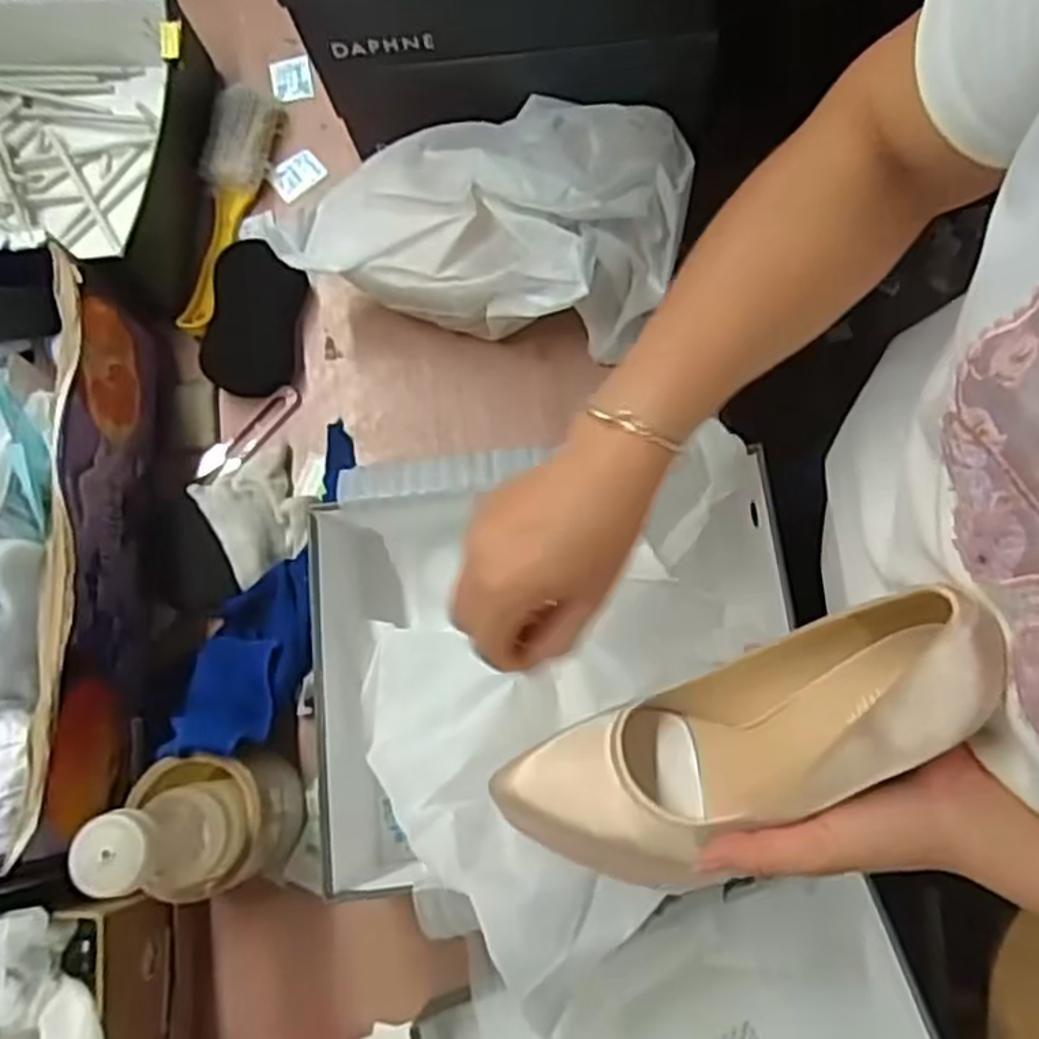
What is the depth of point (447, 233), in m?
0.618
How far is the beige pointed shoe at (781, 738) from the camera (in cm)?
40.5
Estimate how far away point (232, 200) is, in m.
0.698
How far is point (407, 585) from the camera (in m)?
0.484
